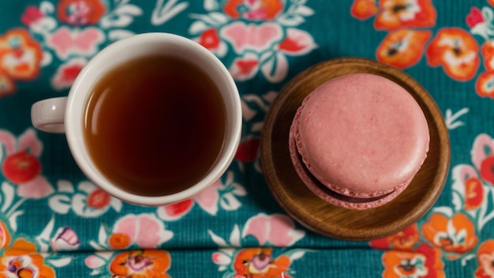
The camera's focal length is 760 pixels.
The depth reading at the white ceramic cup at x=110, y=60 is 36.3 centimeters.
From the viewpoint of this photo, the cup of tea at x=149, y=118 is 38.5 centimeters away.
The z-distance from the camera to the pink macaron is 35.6 centimeters.
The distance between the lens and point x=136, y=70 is 37.8 centimeters.
